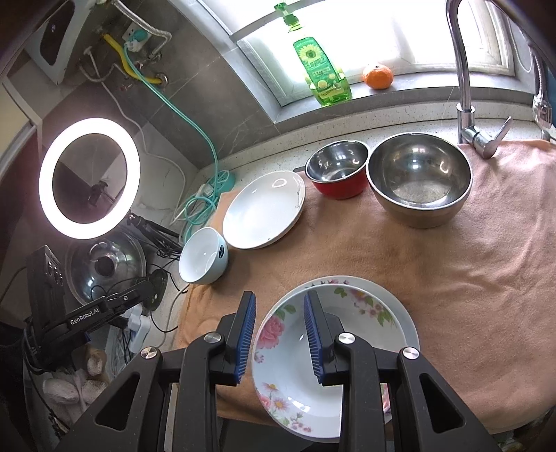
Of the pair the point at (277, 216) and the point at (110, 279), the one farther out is the point at (110, 279).
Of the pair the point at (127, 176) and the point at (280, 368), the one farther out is the point at (127, 176).
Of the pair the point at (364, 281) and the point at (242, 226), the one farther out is the point at (242, 226).
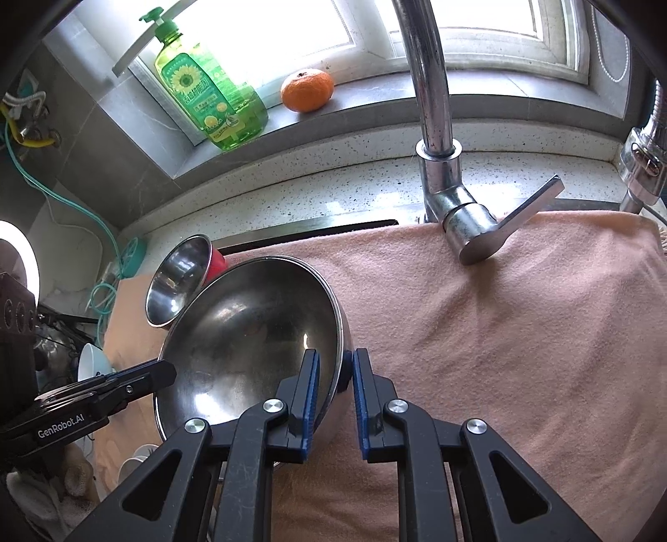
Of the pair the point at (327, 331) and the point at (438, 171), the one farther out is the point at (438, 171).
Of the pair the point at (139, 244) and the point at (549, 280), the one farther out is the point at (139, 244).
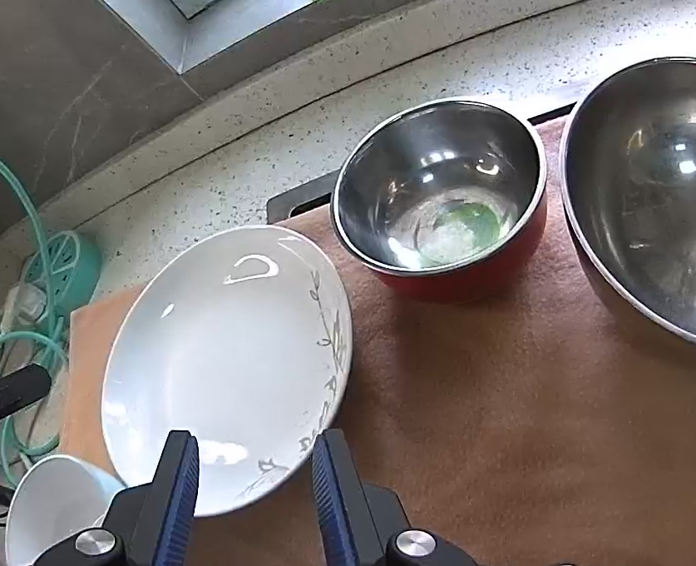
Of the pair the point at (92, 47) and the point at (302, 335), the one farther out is the point at (92, 47).
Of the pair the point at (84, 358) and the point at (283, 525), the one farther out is the point at (84, 358).
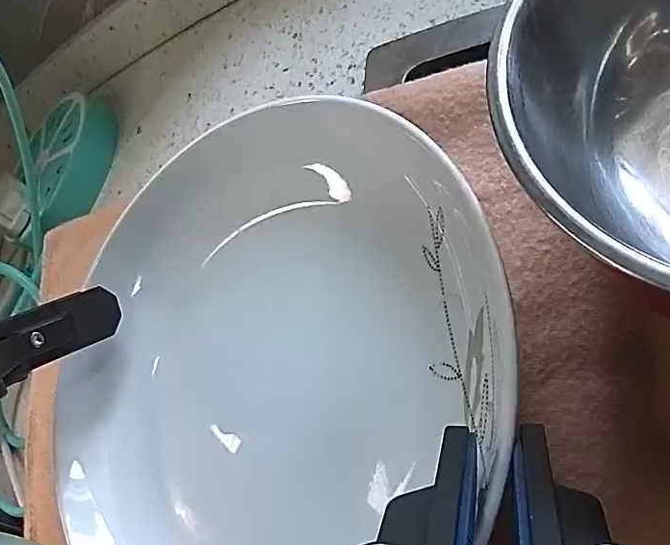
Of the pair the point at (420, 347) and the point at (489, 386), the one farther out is the point at (420, 347).
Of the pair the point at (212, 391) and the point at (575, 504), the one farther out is the point at (212, 391).
